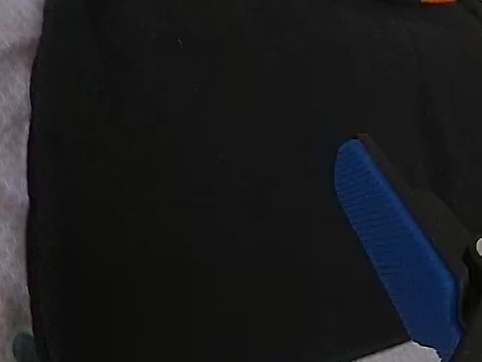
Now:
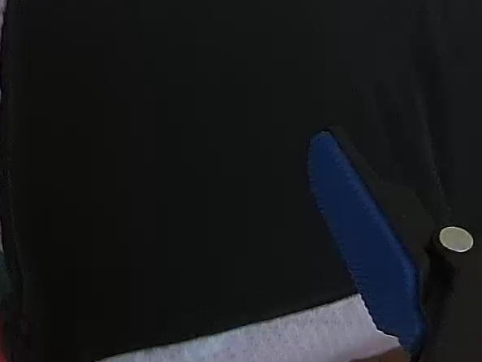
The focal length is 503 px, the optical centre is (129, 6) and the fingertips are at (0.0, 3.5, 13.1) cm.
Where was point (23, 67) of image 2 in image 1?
[49, 173]
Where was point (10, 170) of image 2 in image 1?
[40, 265]
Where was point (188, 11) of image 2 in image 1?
[199, 112]
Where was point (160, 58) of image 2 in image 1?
[173, 159]
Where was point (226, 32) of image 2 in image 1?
[235, 130]
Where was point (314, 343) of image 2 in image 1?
out of view
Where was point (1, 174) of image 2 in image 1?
[31, 270]
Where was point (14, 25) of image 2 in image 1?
[39, 133]
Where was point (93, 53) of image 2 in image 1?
[112, 159]
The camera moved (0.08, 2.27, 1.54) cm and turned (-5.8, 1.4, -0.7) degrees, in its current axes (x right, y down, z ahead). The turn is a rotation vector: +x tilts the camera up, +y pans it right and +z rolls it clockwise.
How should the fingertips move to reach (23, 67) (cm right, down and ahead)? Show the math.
Same point in image 1: (49, 173)
Lens distortion: too large to triangulate
Depth by eye ≈ 15.4 cm
Right of the camera = (x - centre x) · depth / focal length = (23 - 129) · 15.4 / 503 = -3.2 cm
Down from the camera = (y - centre y) · depth / focal length = (67 - 6) · 15.4 / 503 = 1.9 cm
From the fingertips = (right, down, depth) - fingertips = (-3.2, 1.9, 15.4) - (0.0, 3.5, 13.1) = (-3.2, -1.6, 2.3) cm
If I closed now, would that point be between the fingertips? no
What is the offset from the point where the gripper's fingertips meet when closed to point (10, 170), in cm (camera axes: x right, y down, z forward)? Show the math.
Same point in image 1: (40, 265)
Lens distortion: too large to triangulate
Depth by eye ≈ 13.7 cm
Right of the camera ≈ -3.4 cm
Down from the camera ≈ 4.7 cm
From the fingertips = (right, down, depth) - fingertips = (-3.4, 4.7, 13.7) - (0.0, 3.5, 13.1) = (-3.4, 1.2, 0.6) cm
If I closed now, would that point be between the fingertips? maybe
